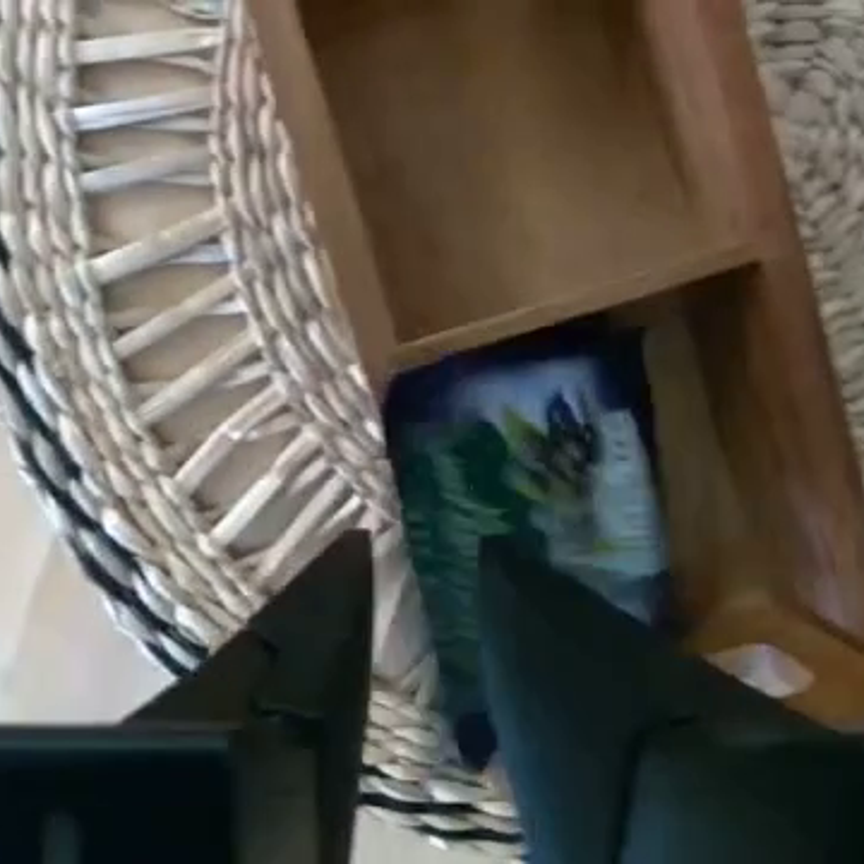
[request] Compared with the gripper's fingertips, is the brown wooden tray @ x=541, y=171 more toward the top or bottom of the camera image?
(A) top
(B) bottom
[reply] (A)
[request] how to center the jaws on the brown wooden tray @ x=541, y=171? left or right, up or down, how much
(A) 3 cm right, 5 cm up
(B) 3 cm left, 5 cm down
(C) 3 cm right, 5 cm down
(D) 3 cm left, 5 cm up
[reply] (A)
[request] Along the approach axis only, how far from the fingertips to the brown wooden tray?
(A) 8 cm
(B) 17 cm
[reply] (A)
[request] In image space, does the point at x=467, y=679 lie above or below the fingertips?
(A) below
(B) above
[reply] (A)
